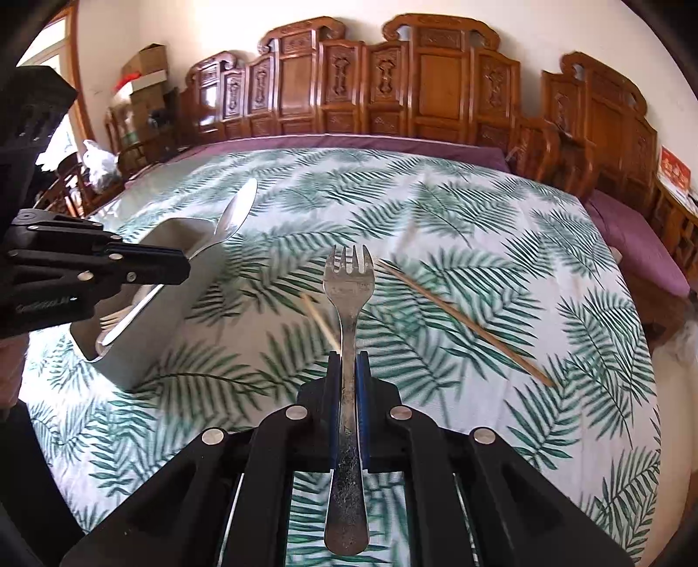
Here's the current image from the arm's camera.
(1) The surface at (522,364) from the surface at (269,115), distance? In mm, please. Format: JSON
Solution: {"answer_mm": 1556}
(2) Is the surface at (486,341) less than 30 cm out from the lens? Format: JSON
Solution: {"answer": true}
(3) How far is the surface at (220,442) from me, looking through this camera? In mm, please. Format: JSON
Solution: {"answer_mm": 63}
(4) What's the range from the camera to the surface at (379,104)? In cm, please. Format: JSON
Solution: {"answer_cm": 98}
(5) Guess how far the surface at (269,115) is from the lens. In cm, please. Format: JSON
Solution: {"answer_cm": 119}
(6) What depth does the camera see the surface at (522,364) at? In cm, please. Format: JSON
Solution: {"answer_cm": 19}
